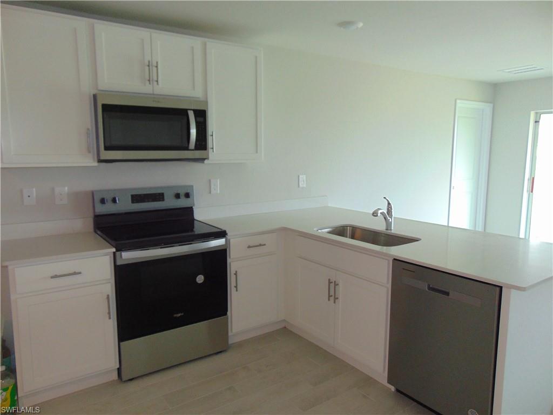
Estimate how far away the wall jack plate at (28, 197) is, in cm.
271.2
